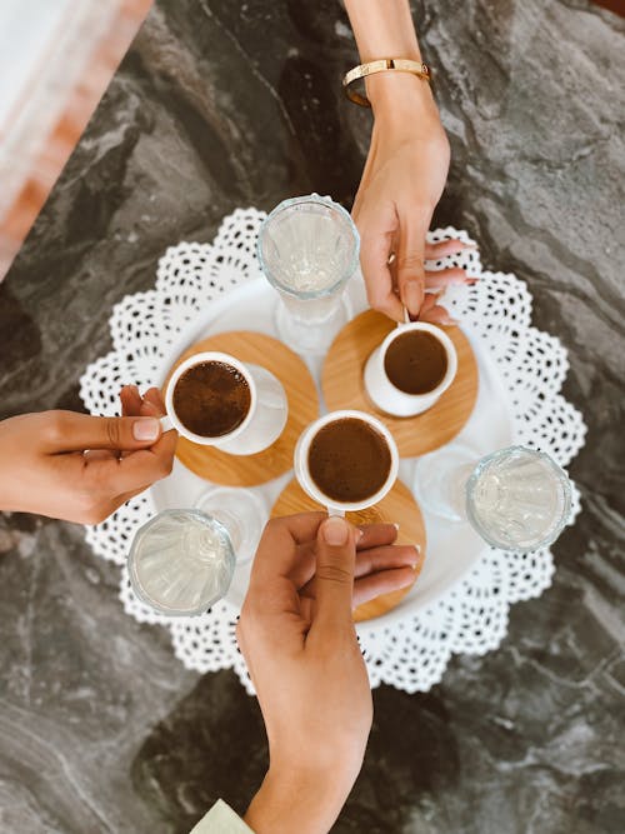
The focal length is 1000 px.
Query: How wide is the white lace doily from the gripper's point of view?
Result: About 379 mm
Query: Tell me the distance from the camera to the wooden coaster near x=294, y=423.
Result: About 732 mm
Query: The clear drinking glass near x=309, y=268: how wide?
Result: About 66 mm
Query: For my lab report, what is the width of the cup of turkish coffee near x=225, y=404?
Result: About 62 mm
